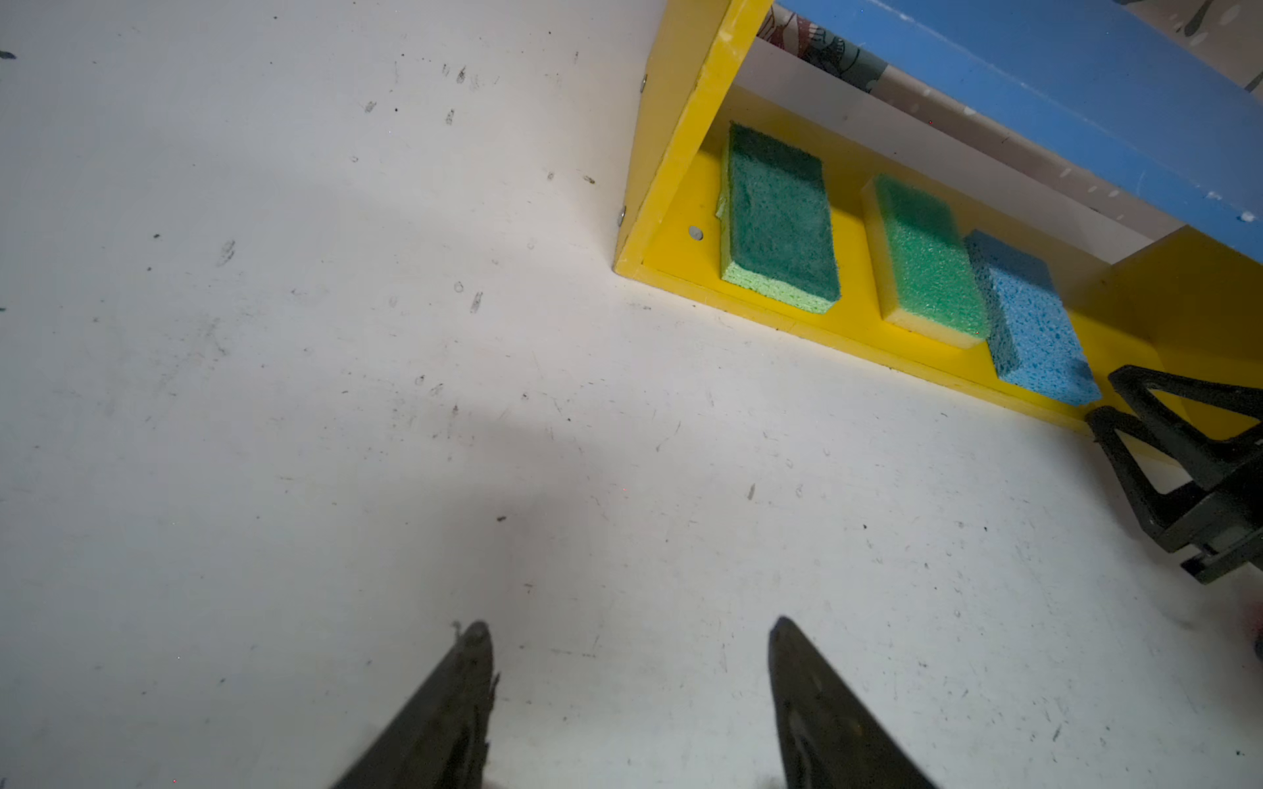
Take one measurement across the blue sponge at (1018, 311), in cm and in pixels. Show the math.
Actual size ≈ 12.9 cm
Edges: (986, 234), (1056, 399)
Size in pixels = sqrt((1056 - 986)^2 + (399 - 234)^2) = 179 px
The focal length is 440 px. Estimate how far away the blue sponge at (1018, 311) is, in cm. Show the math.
Distance = focal length * actual size / size in pixels = 440 * 12.9 / 179 = 31.7 cm
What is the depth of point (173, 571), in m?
0.138
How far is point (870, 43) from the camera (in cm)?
14.6
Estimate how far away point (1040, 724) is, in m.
0.218
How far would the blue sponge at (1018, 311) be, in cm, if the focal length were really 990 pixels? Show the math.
Distance = focal length * actual size / size in pixels = 990 * 12.9 / 179 = 71.3 cm
